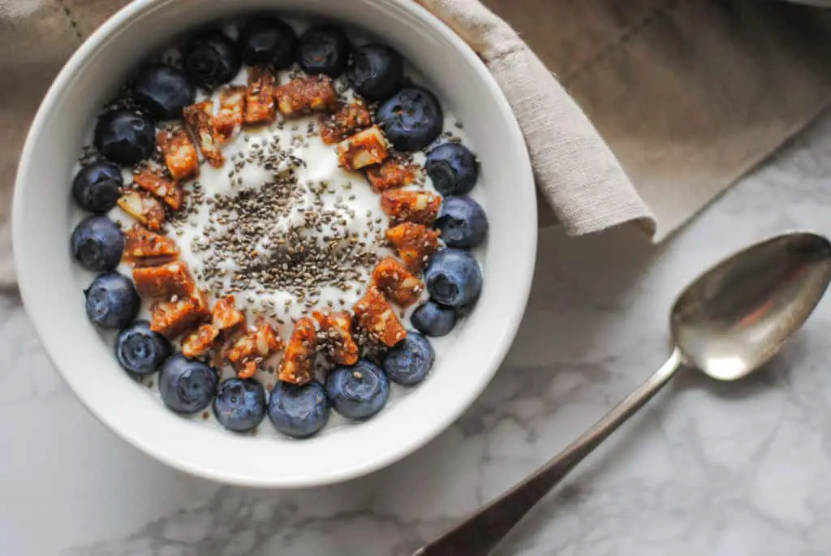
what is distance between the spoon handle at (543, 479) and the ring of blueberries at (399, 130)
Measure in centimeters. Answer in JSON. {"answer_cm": 10.8}
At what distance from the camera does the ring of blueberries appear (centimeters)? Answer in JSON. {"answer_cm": 40.3}
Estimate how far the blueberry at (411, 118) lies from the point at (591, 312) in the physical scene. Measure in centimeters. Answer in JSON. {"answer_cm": 8.5}
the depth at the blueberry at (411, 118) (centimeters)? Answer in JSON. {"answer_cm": 40.4}
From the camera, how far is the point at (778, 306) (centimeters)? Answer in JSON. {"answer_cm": 44.1}
